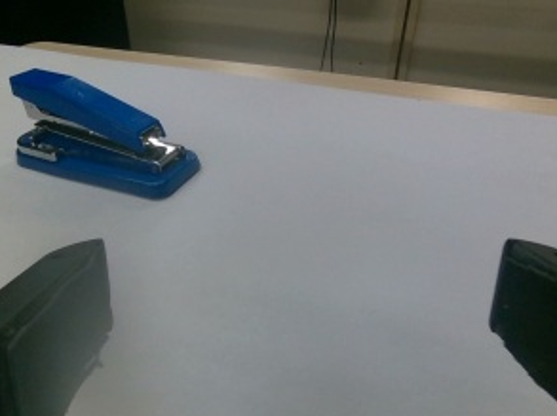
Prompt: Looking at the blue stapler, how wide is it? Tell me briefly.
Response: roughly 5.9 centimetres

